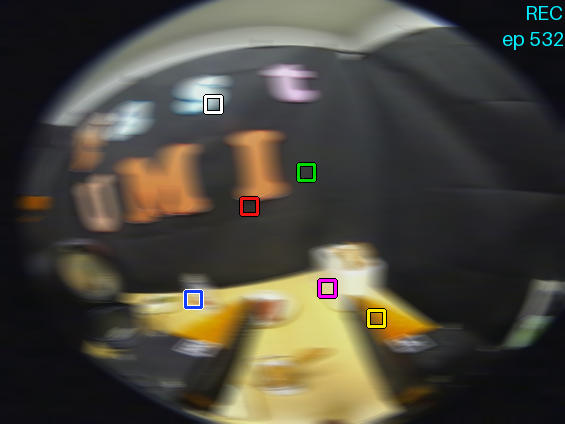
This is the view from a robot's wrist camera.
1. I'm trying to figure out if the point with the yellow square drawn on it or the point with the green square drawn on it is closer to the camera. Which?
The point with the yellow square drawn on it
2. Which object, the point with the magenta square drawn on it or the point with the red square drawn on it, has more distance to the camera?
The point with the red square drawn on it
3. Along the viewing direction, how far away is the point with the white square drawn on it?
Roughly 0.613 metres
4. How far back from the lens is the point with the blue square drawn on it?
Roughly 0.650 metres
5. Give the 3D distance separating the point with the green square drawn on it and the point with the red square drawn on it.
Roughly 0.271 metres
